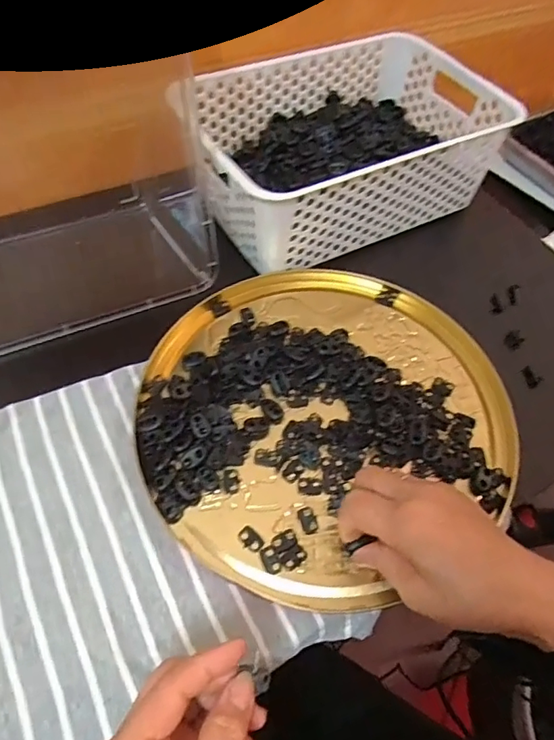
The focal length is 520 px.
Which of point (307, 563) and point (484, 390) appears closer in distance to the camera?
point (307, 563)

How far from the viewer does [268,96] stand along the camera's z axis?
0.567 m

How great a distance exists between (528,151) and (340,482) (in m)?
0.673

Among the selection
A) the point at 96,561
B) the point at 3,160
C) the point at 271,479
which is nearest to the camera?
the point at 96,561

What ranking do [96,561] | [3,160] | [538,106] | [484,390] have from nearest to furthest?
[96,561], [484,390], [3,160], [538,106]

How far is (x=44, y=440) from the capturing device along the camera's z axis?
40.1 cm

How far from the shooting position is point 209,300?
48.7cm

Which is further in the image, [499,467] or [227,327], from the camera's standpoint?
[227,327]

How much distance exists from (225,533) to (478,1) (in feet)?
3.795

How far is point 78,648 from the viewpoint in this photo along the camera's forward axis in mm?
321

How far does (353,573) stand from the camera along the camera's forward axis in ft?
1.169

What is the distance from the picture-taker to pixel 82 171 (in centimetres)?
55.5

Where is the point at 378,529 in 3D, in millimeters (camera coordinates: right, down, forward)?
(61, 95, 309)

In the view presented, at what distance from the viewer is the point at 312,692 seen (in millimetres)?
425

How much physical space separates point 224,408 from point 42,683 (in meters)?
0.213

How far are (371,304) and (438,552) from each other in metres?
0.259

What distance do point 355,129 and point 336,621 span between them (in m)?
0.504

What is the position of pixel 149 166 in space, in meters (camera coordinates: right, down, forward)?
(-0.137, -0.220, 0.557)

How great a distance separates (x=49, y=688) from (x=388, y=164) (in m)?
0.462

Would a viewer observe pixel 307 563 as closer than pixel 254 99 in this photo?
Yes

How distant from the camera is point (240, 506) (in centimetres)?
37.6

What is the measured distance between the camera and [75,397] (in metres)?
0.422

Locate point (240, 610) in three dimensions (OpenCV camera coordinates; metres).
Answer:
(-0.024, 0.157, 0.337)
